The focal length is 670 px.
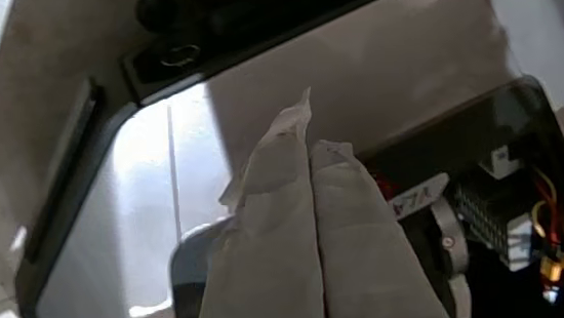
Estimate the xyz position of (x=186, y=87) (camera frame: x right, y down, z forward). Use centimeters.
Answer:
(-4.9, -3.6, 33.8)

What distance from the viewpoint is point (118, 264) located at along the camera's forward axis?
0.376 meters

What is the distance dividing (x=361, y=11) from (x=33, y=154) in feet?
1.213

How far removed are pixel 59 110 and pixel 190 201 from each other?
0.267 m

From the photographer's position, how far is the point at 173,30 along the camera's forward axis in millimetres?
394

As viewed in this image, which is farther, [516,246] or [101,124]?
[516,246]

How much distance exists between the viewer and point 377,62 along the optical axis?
14.60 inches

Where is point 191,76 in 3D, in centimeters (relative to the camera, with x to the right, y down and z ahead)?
(-4.7, -4.2, 34.0)

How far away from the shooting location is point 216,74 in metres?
0.339

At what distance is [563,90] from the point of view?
17.49 inches

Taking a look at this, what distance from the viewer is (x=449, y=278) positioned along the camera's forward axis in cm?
55.3

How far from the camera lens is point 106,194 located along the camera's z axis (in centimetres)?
35.0

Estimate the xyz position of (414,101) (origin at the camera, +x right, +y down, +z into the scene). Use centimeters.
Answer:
(7.7, -3.4, 39.6)

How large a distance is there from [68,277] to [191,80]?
140 mm

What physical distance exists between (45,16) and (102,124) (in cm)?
24.4

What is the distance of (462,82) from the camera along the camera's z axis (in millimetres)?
404

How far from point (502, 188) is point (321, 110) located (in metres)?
0.283

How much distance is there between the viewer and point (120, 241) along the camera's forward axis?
36.7 centimetres

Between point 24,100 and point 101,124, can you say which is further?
point 24,100

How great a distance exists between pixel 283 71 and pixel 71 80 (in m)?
0.290

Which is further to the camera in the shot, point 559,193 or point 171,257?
point 559,193
